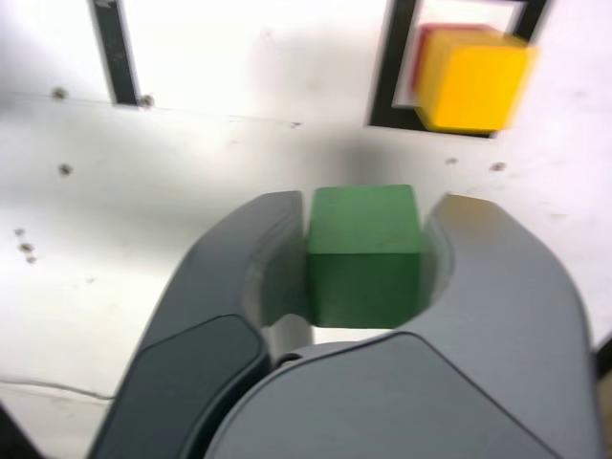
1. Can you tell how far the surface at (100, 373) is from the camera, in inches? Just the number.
20.1
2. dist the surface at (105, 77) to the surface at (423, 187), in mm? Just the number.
257
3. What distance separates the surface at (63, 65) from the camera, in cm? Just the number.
26.0
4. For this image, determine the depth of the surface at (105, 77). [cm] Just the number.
26.4
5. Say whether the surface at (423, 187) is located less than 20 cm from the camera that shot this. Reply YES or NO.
NO
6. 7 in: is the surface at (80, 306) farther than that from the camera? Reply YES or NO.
YES
